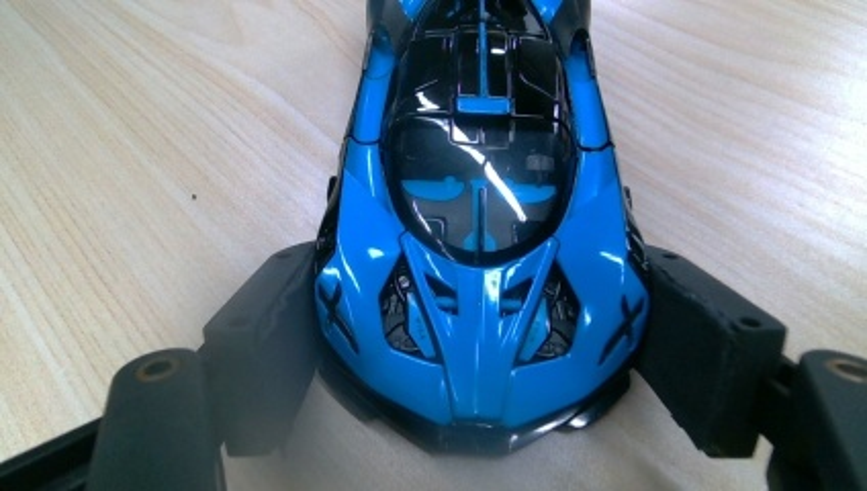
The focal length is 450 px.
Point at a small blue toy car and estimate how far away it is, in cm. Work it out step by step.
Location: (483, 303)
Edge pixels: (322, 225), (634, 225)
Span in the image = 634 - 322 = 312 px
Real span ≈ 5.8 cm
Depth = focal length × real span / span in the image = 450 × 5.8 / 312 = 8.4 cm
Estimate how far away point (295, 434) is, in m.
0.09
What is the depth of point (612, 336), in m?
0.08
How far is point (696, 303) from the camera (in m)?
0.07
